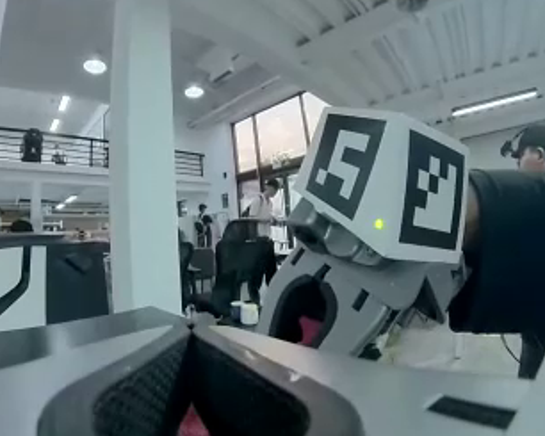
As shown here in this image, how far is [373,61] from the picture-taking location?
8.727 ft

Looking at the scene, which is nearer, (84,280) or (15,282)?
(15,282)

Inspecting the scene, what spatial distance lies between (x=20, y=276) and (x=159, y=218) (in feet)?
2.499

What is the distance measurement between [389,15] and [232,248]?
2189 millimetres

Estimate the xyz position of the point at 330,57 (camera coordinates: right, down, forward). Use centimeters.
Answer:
(57.5, -137.5, 220.2)

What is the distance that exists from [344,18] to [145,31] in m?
1.723

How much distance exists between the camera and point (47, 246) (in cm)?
97.7

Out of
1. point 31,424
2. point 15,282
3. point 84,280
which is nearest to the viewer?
point 31,424

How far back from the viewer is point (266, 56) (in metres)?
2.001

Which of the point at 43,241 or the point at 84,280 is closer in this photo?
the point at 43,241

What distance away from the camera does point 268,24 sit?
6.120 ft

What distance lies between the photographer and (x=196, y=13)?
135.9 centimetres

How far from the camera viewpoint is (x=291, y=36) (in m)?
2.120

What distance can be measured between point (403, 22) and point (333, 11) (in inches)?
21.29

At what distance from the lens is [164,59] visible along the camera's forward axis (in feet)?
3.476

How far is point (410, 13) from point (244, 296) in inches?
91.52

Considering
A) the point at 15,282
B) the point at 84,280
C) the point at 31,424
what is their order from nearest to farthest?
the point at 31,424 < the point at 15,282 < the point at 84,280

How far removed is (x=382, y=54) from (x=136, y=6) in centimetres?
247.5

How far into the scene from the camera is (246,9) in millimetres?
1660

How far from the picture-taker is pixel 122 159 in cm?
94.5

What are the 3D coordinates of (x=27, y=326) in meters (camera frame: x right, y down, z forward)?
(-1.090, 0.560, 0.876)

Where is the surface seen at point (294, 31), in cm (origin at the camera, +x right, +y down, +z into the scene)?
(27.7, -157.1, 205.1)
